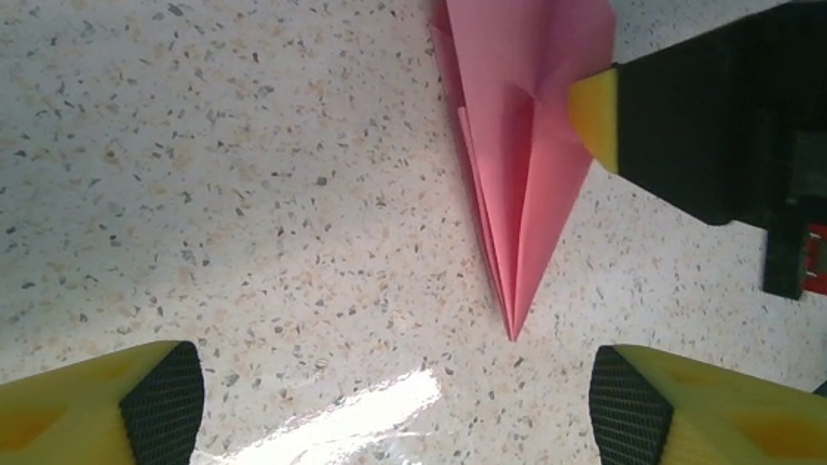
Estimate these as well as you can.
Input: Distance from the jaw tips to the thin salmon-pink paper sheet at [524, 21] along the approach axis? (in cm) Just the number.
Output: 18.4
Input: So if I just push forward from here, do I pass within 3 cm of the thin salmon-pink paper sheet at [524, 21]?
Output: no
